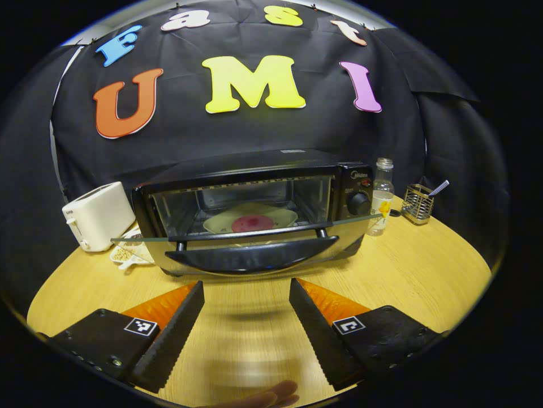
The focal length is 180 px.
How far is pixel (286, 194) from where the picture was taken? 17.6 in, roughly.
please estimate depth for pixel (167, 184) About 7.2 in from the camera.
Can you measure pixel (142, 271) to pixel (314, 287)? About 12.9 in.
